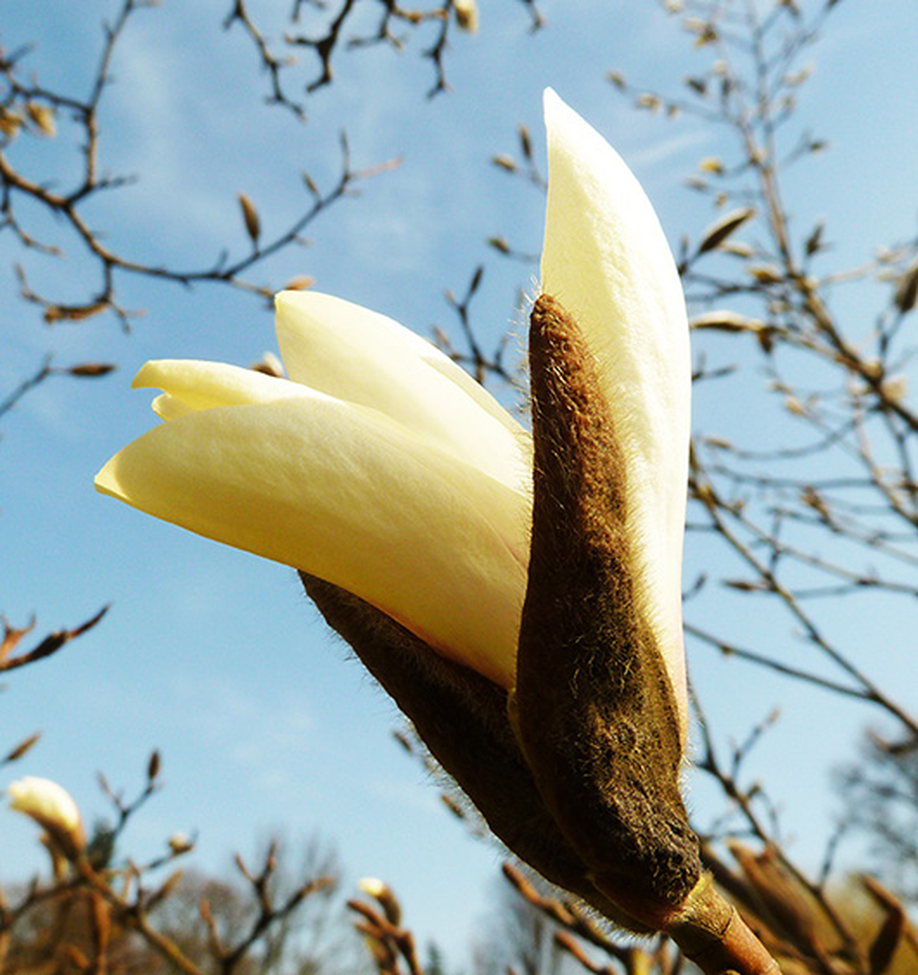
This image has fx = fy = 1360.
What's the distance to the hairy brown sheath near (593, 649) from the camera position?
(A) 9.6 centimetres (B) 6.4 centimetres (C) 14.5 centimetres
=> A
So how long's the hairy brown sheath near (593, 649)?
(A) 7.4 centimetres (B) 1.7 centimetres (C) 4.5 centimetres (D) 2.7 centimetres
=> C
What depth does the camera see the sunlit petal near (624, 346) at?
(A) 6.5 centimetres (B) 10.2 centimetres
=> B
